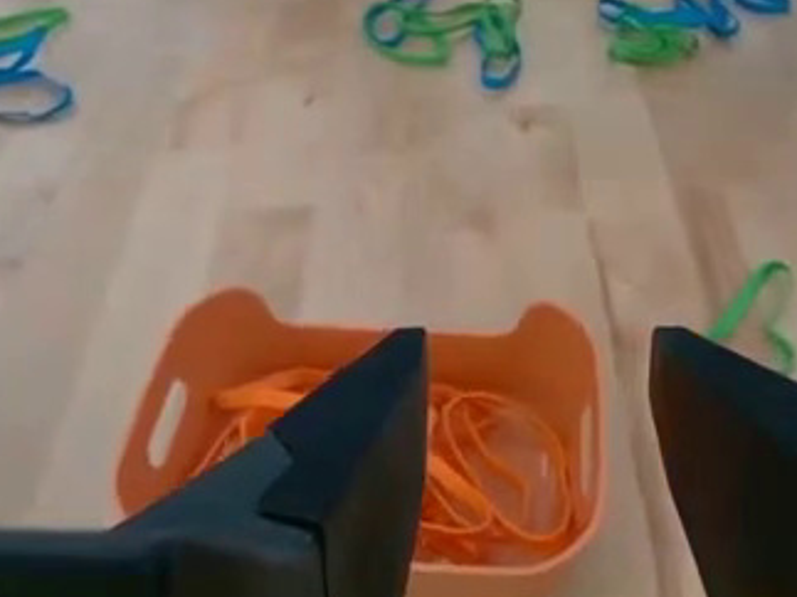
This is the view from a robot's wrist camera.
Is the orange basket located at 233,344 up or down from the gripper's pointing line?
Move the gripper down.
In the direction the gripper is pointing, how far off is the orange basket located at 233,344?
7.2 in along the approach axis.
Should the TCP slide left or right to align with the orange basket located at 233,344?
Looks like left.
